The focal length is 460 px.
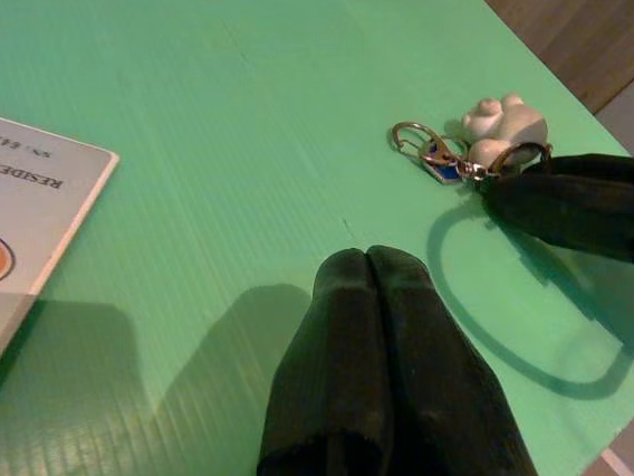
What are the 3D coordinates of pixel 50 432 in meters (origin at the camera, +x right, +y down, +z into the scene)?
(-0.058, 0.042, 0.101)

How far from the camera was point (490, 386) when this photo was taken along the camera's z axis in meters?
0.063

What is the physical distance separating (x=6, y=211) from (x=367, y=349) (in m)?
0.106

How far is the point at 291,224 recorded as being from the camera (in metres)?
0.154

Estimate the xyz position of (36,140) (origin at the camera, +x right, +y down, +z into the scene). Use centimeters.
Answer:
(-8.3, -2.9, 13.6)

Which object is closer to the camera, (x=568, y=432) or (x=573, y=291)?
(x=568, y=432)

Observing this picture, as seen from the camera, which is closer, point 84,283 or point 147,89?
point 84,283

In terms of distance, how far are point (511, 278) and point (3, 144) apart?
0.178m

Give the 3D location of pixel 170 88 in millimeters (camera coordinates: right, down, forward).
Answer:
(-54, -55, 168)

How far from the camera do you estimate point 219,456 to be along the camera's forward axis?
0.364ft

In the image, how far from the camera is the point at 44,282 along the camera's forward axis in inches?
4.49

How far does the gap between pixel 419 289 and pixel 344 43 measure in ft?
0.601

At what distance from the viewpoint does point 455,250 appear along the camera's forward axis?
0.176m

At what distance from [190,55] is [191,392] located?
13.1 cm

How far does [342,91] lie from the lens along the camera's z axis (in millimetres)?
204

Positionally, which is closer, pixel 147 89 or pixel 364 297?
pixel 364 297

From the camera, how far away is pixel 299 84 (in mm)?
196

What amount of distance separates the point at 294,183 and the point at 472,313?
79mm

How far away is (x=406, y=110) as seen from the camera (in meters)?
0.213

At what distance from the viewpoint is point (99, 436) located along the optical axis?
104 mm

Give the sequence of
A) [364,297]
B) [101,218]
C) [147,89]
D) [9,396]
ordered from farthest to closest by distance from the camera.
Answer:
[147,89]
[101,218]
[9,396]
[364,297]

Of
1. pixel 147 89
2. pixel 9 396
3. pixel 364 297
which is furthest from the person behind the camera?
pixel 147 89
